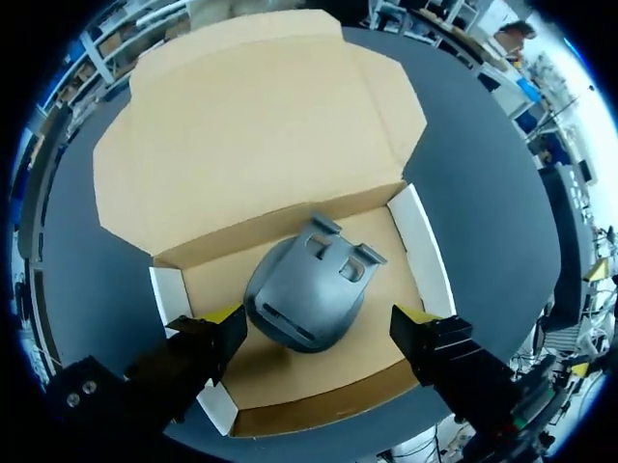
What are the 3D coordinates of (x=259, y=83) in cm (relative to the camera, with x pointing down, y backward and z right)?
(-10.6, -10.4, -4.0)

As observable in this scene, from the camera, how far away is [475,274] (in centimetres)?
17.3

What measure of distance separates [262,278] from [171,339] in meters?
0.090

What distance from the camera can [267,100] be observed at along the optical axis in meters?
0.108

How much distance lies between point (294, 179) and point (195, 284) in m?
0.118

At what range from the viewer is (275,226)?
0.139 m

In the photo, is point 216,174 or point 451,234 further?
point 451,234

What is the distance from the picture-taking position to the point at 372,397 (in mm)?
115

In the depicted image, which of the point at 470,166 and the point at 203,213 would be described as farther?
the point at 470,166

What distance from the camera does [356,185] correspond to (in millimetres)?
130

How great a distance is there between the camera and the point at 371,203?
157mm

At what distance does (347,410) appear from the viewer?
109 mm

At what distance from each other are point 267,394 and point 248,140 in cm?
19.5

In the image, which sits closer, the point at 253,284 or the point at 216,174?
the point at 216,174

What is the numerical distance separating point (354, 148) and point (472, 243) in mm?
171

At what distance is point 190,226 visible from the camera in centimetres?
11.1

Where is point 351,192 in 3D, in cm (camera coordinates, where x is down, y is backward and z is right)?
(-3.0, -13.0, 2.1)

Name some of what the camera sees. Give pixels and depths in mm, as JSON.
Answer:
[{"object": "stand", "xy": [306, 290], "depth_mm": 134}, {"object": "box", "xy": [425, 254], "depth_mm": 146}, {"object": "lid", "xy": [262, 115], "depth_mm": 109}]
